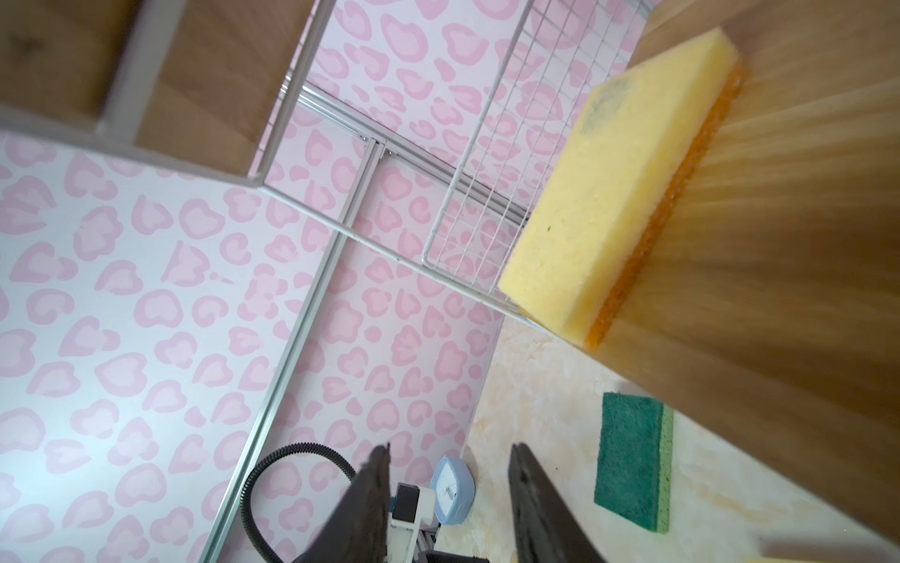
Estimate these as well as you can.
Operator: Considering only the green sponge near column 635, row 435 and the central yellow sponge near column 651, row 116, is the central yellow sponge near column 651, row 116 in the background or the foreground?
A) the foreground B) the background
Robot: A)
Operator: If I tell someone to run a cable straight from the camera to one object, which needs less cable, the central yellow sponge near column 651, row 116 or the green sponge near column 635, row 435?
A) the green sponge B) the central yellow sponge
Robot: B)
